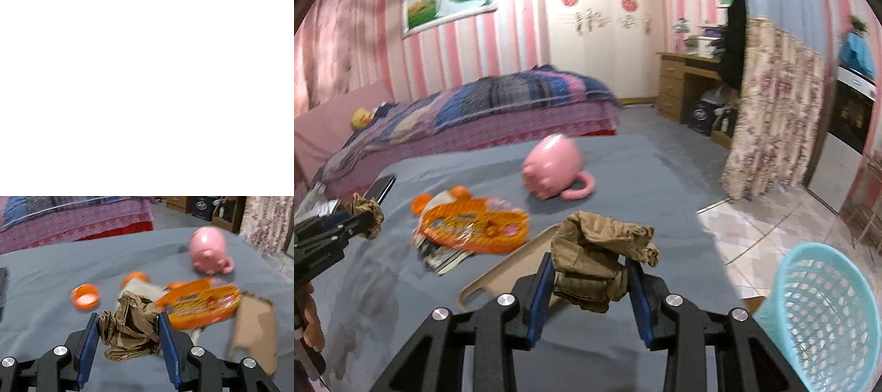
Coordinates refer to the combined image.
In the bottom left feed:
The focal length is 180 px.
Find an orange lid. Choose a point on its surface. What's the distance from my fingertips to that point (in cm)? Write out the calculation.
Where the fingertips would meet: pixel (127, 320), depth ≈ 13.1 cm
Orange lid: pixel (85, 296), depth ≈ 27.5 cm
Ahead = object depth − fingertip depth = 27.5 − 13.1 = 14.4 cm
Right of the fingertips ≈ -6.6 cm
Down from the fingertips ≈ 0.1 cm
Straight-line distance = √(ahead² + right² + down²) = √(14.4² + (-6.6)² + 0.1²) = 15.8 cm
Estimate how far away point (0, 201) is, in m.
1.208
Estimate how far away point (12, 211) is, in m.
0.865
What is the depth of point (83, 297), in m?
0.273
